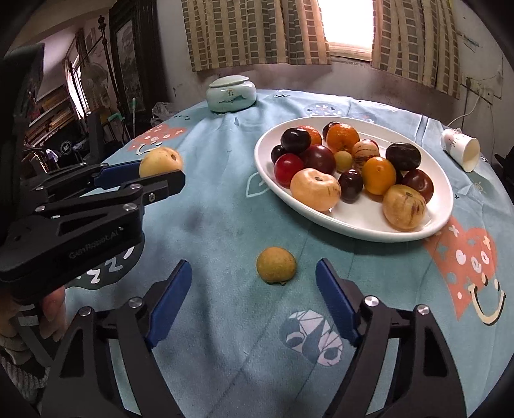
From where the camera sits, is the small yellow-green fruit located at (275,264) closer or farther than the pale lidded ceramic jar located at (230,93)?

closer

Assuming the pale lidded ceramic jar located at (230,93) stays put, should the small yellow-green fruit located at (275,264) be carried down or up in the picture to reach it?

up

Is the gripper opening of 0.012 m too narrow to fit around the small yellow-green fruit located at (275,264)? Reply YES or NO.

YES

